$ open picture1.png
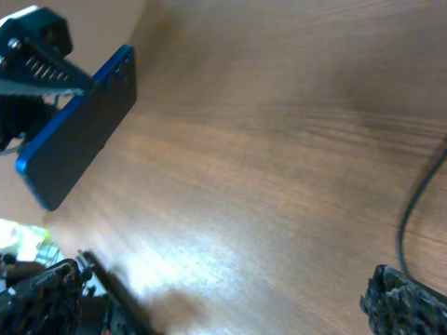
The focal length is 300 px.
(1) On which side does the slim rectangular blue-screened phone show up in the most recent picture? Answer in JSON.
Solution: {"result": "left"}
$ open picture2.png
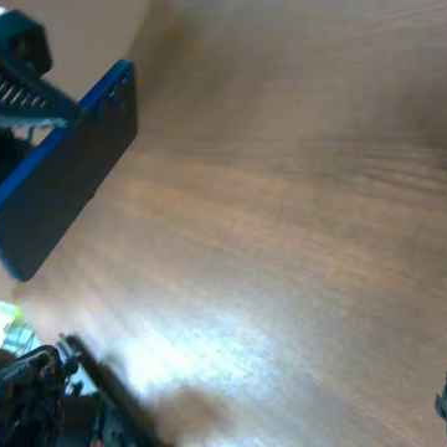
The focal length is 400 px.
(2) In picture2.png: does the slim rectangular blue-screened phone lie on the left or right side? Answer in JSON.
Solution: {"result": "left"}
